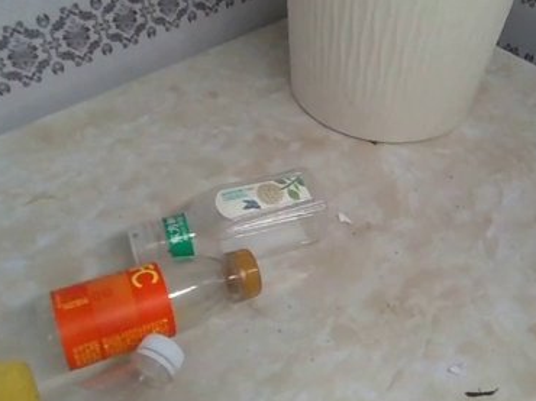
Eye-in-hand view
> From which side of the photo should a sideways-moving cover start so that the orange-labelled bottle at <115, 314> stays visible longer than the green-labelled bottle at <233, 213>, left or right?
right
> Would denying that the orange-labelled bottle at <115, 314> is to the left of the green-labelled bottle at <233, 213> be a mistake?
yes
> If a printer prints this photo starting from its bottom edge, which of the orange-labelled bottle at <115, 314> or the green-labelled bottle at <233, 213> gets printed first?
the orange-labelled bottle
